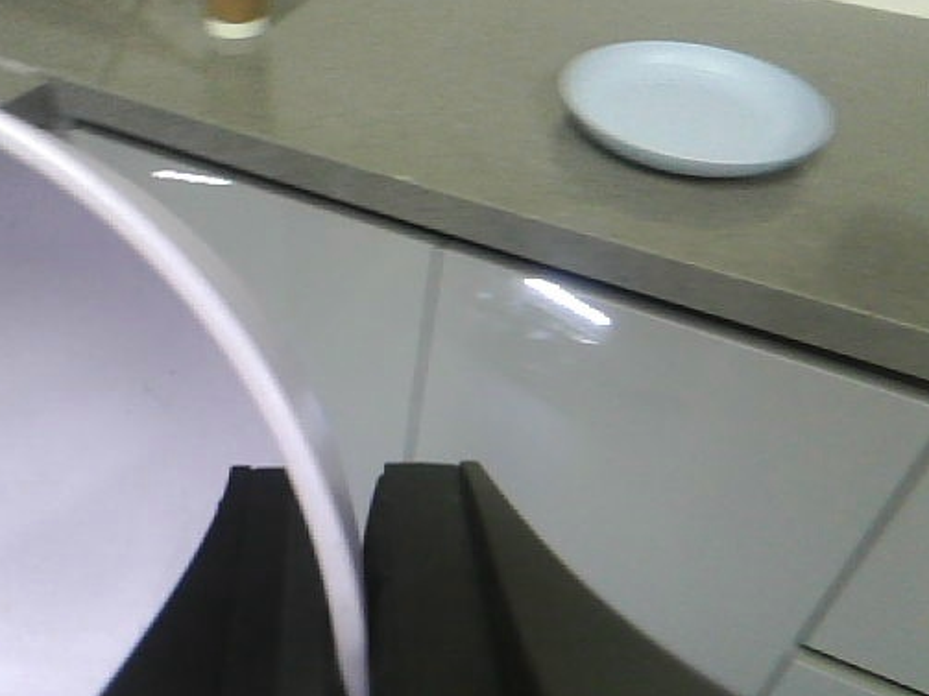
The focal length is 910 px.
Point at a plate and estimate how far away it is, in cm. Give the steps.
Pixel: (693, 109)
Endpoints: (560, 90), (832, 129)
Size in pixels = sqrt((832 - 560)**2 + (129 - 90)**2) = 275 px
True size ~ 23.2 cm
Depth = focal length * true size / size in pixels = 910 * 23.2 / 275 = 76.8 cm
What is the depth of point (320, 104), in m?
0.85
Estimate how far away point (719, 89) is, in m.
0.87
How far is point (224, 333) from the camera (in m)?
0.10
